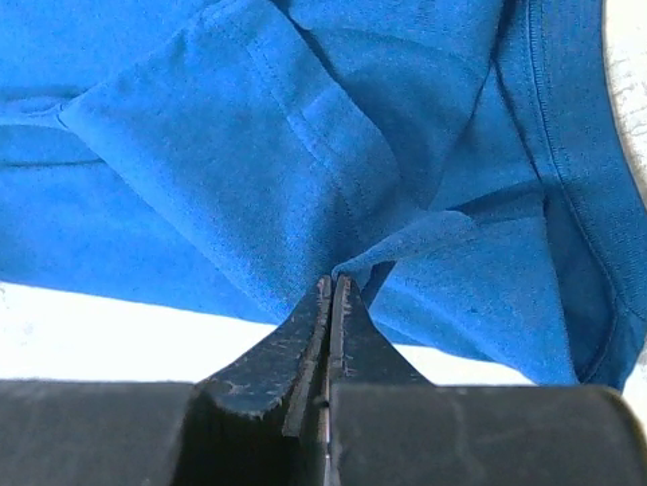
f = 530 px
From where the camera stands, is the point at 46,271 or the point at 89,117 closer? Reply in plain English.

For the point at 46,271 versus the point at 89,117, closer to the camera is the point at 89,117.

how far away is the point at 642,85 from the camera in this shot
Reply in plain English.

The photo places the point at 642,85 at a depth of 16.7 cm.

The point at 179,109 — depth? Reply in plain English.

The estimated depth of the point at 179,109 from the camera is 23.5 cm.

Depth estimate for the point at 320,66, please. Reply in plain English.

The camera's distance to the point at 320,66 comes out to 22.0 cm.

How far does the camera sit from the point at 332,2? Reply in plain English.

The range from the camera to the point at 332,2 is 20.6 cm.

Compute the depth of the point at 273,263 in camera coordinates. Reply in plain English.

The range from the camera to the point at 273,263 is 18.5 cm.

